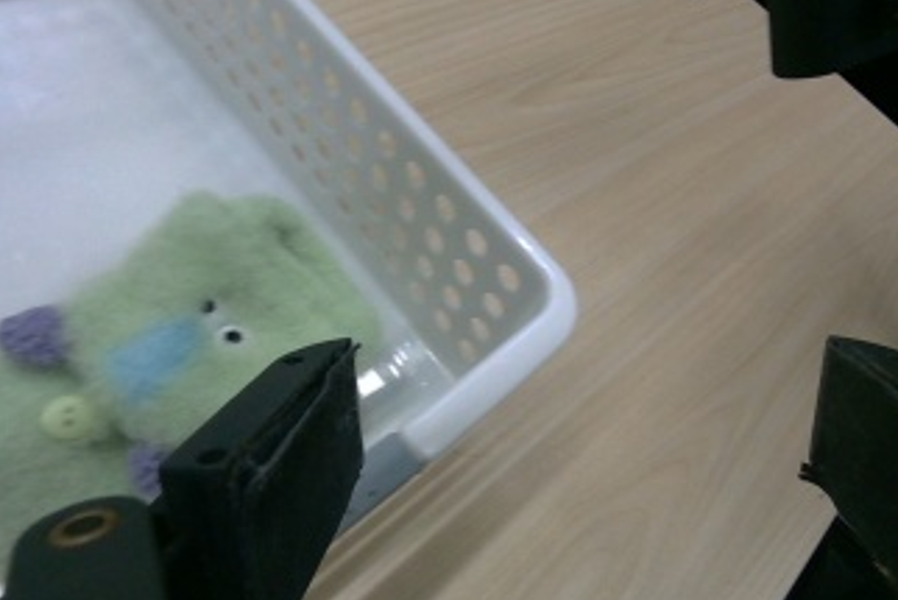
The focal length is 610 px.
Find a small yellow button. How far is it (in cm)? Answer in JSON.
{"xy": [71, 422], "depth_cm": 15.2}
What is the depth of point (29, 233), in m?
0.210
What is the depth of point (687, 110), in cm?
37.4
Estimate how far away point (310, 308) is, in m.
0.183
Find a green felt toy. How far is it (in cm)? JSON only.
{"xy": [115, 366], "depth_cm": 15.4}
